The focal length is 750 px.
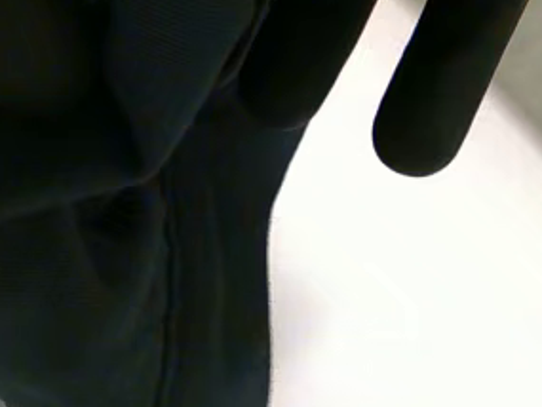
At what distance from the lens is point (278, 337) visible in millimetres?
271

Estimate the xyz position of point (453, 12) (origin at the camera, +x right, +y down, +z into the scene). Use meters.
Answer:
(0.030, -0.032, 0.125)

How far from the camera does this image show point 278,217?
0.32m

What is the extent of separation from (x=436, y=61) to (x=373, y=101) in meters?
0.34

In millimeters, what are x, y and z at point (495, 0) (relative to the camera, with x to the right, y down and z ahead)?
(36, -33, 123)

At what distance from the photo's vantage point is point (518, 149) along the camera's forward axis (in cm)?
58.6

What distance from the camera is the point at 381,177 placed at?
1.323 feet

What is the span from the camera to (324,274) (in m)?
0.31

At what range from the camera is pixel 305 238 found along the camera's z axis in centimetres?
32.0

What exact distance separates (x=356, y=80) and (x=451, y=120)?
1.155ft

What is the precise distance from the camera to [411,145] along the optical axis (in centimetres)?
13.2

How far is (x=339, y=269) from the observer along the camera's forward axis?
323 mm

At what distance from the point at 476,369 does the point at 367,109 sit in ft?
0.58

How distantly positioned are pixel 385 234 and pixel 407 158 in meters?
0.23

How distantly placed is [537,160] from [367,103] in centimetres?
20.1

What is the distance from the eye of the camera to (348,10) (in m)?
0.13

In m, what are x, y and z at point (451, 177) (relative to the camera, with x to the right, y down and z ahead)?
(0.107, -0.016, 0.465)
